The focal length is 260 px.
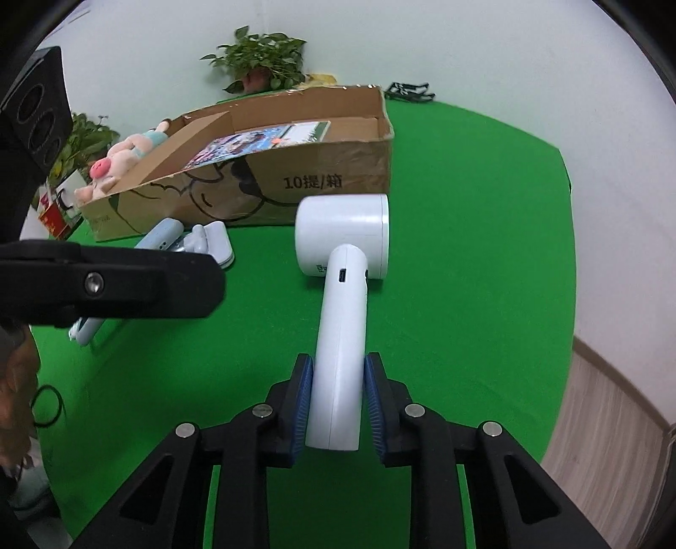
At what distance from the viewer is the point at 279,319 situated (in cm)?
17.4

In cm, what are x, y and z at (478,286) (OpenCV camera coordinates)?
(10.9, -0.3, 18.3)

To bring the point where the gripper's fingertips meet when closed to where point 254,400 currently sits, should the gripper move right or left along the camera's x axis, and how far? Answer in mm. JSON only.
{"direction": "left", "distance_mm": 51}

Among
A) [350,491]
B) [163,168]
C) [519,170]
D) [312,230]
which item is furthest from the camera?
[519,170]

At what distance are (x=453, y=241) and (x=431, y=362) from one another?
4.67 inches

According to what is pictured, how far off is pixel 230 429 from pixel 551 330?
0.221 meters

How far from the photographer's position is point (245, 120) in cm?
44.6

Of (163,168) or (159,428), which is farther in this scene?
(163,168)

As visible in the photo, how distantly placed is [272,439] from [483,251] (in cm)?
22.0

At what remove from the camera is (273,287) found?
7.50 inches

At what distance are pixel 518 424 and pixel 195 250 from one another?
0.275 meters

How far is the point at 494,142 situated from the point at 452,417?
558mm

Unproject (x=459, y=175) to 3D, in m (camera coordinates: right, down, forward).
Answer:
(0.164, -0.157, 0.299)

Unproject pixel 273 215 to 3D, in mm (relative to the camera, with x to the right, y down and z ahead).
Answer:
(-62, -71, 233)

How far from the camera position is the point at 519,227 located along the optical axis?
0.229 m

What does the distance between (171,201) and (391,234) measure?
0.226m

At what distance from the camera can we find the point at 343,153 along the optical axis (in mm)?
180

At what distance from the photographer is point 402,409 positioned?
0.076 meters

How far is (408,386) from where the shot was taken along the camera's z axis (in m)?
0.142

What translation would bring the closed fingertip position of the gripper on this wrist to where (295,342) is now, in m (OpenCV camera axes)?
(-0.029, -0.003, 0.033)

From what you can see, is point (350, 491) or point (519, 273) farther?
point (519, 273)

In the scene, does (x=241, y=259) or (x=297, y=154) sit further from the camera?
(x=241, y=259)

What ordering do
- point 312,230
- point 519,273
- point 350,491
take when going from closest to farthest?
point 350,491
point 312,230
point 519,273

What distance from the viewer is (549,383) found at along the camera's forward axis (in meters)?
0.129

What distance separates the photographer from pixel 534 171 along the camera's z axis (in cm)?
33.9

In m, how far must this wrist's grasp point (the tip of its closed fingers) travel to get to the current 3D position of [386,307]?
0.062

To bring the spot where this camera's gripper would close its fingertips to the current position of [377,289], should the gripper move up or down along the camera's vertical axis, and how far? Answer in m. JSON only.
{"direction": "up", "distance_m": 0.037}
